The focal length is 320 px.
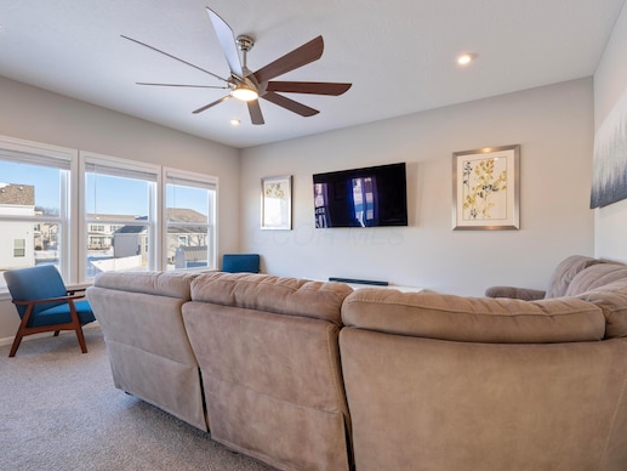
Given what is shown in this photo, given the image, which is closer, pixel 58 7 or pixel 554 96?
pixel 58 7

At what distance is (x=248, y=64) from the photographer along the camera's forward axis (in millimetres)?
3041

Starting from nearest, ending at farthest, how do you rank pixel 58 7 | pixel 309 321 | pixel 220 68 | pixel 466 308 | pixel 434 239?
pixel 466 308 < pixel 309 321 < pixel 58 7 < pixel 220 68 < pixel 434 239

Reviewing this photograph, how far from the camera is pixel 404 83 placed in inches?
129

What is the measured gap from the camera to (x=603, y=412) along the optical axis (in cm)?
93

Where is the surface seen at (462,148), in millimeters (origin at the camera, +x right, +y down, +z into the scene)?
(1799, -1039, 3715)

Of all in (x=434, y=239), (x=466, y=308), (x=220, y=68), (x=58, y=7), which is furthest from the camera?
(x=434, y=239)

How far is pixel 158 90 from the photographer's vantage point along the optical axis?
356 cm

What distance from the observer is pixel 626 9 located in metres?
2.01

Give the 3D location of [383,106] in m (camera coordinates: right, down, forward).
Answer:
(0.88, -1.60, 3.87)

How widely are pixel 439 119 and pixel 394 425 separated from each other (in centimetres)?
370

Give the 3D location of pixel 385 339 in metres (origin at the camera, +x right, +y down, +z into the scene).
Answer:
(0.24, 0.35, 1.06)

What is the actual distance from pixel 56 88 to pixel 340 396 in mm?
4374

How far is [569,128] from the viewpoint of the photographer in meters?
3.13

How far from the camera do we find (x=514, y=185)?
3390 millimetres

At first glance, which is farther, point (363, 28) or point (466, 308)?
point (363, 28)

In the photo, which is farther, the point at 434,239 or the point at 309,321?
the point at 434,239

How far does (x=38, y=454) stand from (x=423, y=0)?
3586 mm

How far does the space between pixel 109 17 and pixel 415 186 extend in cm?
342

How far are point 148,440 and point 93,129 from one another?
3.75 meters

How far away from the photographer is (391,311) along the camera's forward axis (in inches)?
42.4

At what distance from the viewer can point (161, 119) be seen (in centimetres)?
450

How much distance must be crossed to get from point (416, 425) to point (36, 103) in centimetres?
473
